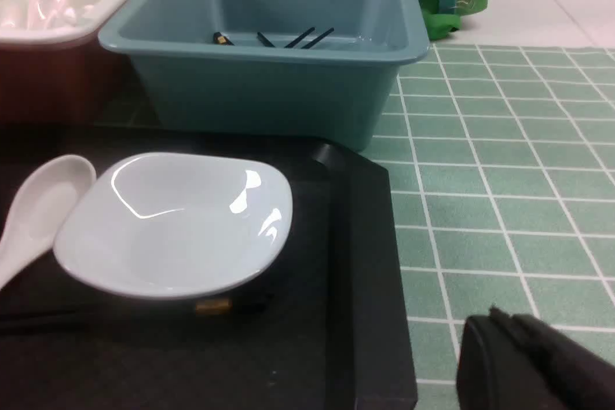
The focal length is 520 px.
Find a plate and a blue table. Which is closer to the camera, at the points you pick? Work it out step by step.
Plate: at (176, 226), depth ≈ 33.5 cm
Blue table: at (535, 190), depth ≈ 39.0 cm
Compare the depths: 33.5 < 39.0
Closer to the camera: plate
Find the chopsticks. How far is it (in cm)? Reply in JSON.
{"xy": [213, 304], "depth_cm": 28.1}
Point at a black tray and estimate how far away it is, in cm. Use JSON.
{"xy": [367, 260], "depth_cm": 28.6}
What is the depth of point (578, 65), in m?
0.576
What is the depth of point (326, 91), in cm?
37.7
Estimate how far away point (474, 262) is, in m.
0.330
